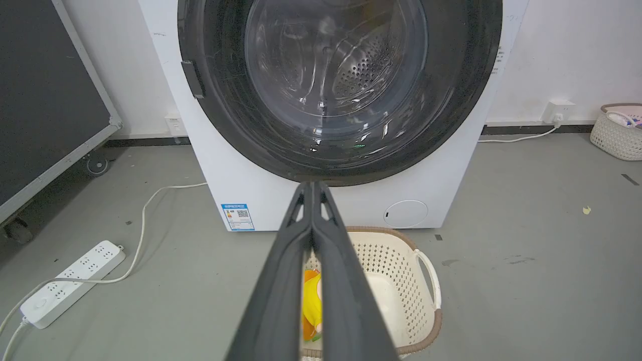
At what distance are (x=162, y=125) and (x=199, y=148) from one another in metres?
0.777

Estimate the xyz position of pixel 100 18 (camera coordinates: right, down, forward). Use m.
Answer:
(-0.794, -0.573, 0.846)

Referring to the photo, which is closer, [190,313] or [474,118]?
[474,118]

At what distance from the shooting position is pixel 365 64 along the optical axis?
44.6 centimetres

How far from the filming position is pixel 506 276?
583mm

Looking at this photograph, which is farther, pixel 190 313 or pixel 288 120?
pixel 190 313

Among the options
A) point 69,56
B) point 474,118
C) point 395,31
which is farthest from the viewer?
point 69,56

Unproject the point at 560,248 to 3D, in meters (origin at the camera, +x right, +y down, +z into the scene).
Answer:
(0.660, 0.202, 0.627)

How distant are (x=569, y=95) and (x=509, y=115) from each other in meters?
0.242

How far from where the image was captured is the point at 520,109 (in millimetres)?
1011

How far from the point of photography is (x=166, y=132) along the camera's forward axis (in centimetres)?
114.5

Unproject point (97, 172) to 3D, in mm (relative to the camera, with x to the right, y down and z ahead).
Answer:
(-937, -8, 1014)

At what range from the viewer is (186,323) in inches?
21.46

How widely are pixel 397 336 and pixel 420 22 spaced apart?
576 mm

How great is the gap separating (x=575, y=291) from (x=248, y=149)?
81.7 centimetres

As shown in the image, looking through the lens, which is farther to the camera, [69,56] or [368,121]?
[69,56]

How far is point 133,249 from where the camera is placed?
715 millimetres

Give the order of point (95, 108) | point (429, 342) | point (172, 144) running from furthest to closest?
point (172, 144) > point (95, 108) > point (429, 342)

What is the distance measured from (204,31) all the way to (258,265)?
0.538m

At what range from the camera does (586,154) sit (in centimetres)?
94.0

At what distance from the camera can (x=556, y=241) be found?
0.647 meters

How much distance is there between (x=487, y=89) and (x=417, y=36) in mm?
162

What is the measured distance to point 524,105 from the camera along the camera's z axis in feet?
3.279
